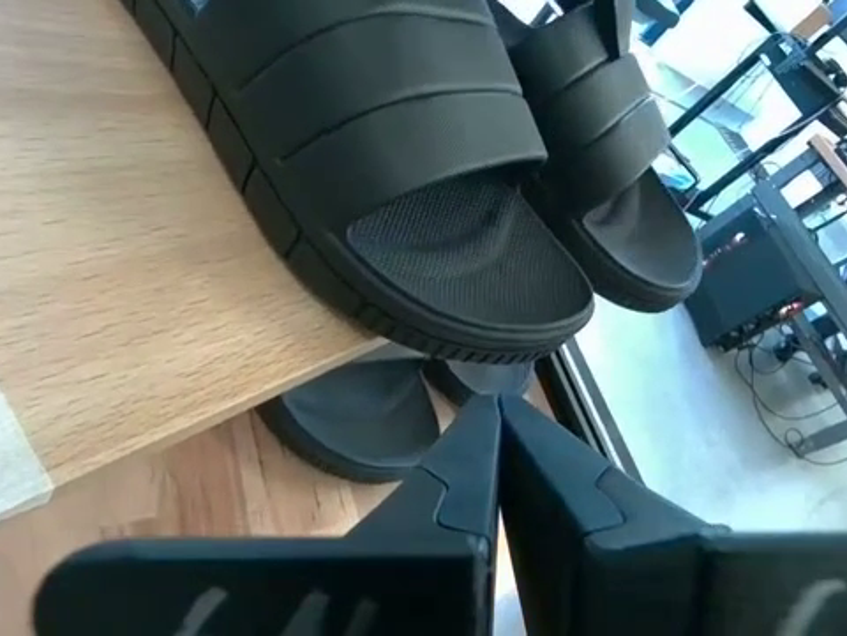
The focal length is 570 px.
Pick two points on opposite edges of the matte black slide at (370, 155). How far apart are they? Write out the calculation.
Actual size ≈ 9.7 cm
Edge pixels: (258, 224), (513, 69)
Size in pixels = sqrt((513 - 258)^2 + (224 - 69)^2) = 298 px
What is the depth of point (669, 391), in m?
2.461
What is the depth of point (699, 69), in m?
4.482
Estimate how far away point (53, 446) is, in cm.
11.2
